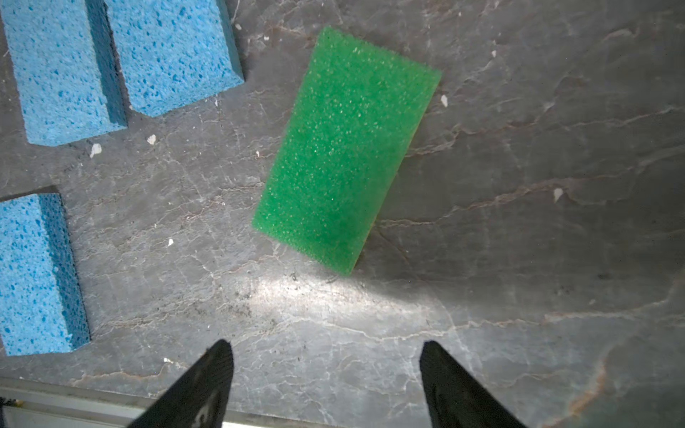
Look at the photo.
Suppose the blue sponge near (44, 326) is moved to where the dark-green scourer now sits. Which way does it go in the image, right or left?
Right
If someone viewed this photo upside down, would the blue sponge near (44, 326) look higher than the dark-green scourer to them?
Yes
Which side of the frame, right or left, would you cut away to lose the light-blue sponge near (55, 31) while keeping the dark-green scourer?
Left
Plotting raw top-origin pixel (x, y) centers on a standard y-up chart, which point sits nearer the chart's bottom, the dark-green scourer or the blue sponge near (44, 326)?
The dark-green scourer
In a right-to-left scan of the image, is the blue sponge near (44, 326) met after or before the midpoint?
After
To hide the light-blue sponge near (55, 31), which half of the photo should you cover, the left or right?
Left
